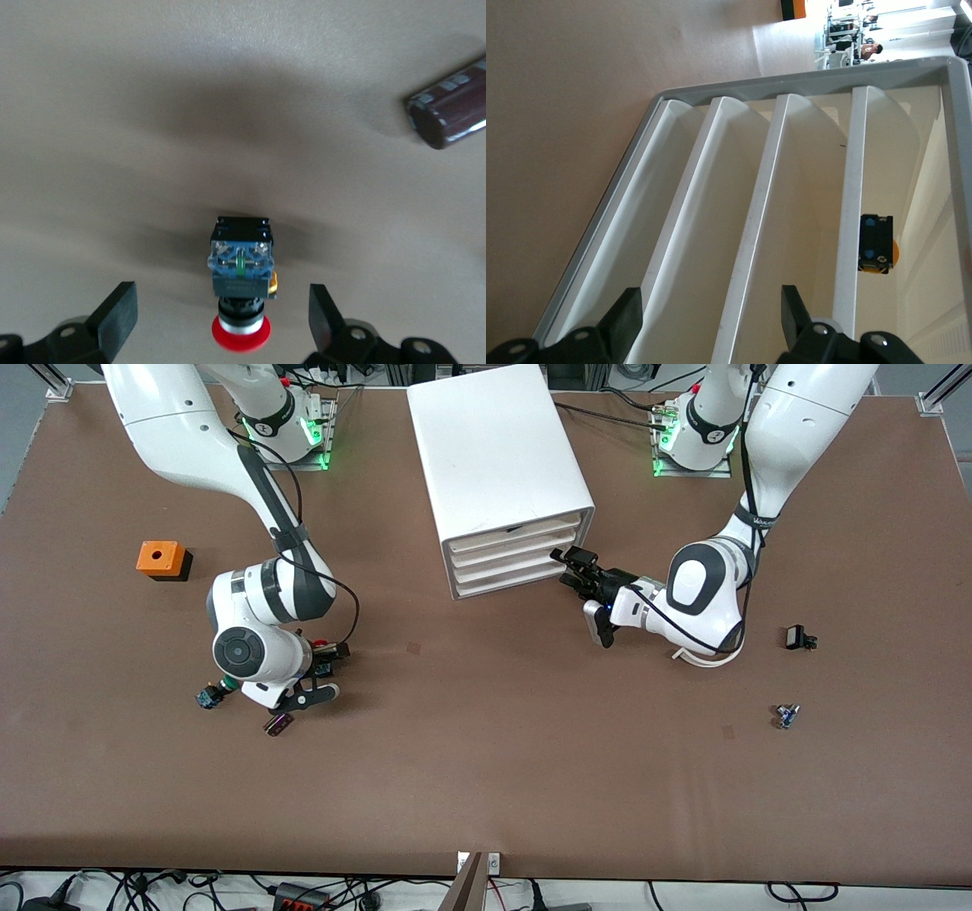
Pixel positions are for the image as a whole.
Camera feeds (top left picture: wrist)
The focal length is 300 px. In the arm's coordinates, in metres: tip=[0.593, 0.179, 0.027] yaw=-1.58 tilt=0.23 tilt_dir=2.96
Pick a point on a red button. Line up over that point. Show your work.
Red button: at (241, 291)
Spot straight below the gripper: (226, 284)
Gap right in the picture ≈ 0.009 m
Gap up in the picture ≈ -0.005 m
Picture right, in the arm's axes = (cos(yaw), sin(yaw)) = (cos(-1.58), sin(-1.58)) = (-0.009, -1.000)
Picture up, in the arm's axes = (-sin(yaw), cos(yaw)) = (1.000, -0.009)
Move = gap right * picture right + gap up * picture up = 0.009 * (-0.009, -1.000) + (-0.005) * (1.000, -0.009) = (-0.005, -0.009) m
Goal = tip + move = (0.593, 0.179) + (-0.005, -0.009) = (0.588, 0.170) m
Length of the move = sqrt((-0.005)^2 + (-0.009)^2) = 0.010 m
Lined up to begin with (within 0.02 m)? 0.010 < 0.02, so yes
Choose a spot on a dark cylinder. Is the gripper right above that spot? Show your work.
Dark cylinder: at (448, 110)
Spot straight below the gripper: (226, 284)
Gap right in the picture ≈ 0.104 m
Gap up in the picture ≈ 0.097 m
Picture right, in the arm's axes = (cos(yaw), sin(yaw)) = (cos(-1.58), sin(-1.58)) = (-0.009, -1.000)
Picture up, in the arm's axes = (-sin(yaw), cos(yaw)) = (1.000, -0.009)
Move = gap right * picture right + gap up * picture up = 0.104 * (-0.009, -1.000) + 0.097 * (1.000, -0.009) = (0.096, -0.105) m
Goal = tip + move = (0.593, 0.179) + (0.096, -0.105) = (0.689, 0.074) m
Length of the move = sqrt(0.096^2 + (-0.105)^2) = 0.142 m
Lined up (within 0.02 m)? 0.142 >= 0.02, so no
